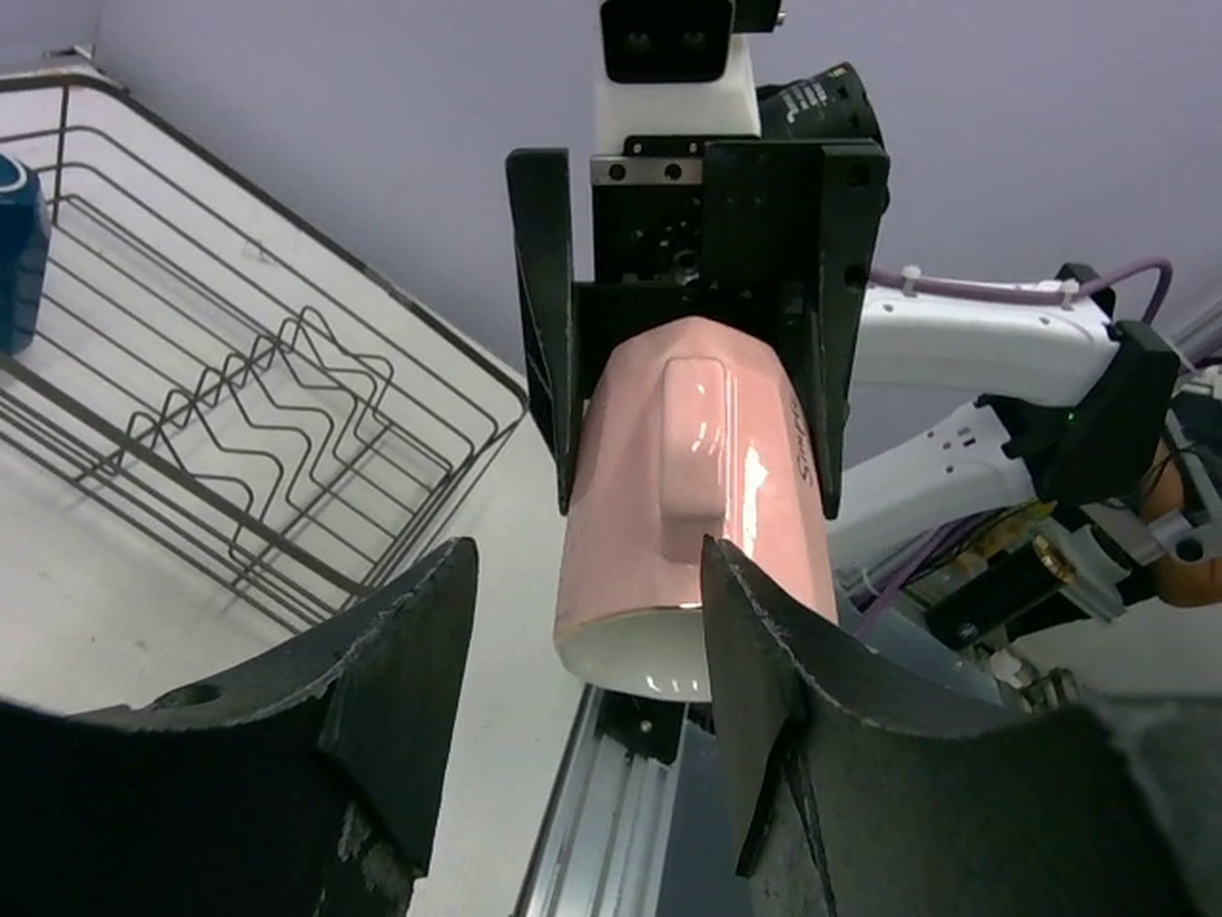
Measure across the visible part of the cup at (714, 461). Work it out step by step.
True size: about 11.8 cm
Edge pixels: (684, 700), (731, 328)
Size in the image = sqrt((731 - 684)^2 + (700 - 328)^2) = 375 px
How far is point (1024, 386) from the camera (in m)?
0.426
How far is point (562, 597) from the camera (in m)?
0.216
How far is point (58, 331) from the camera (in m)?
0.516
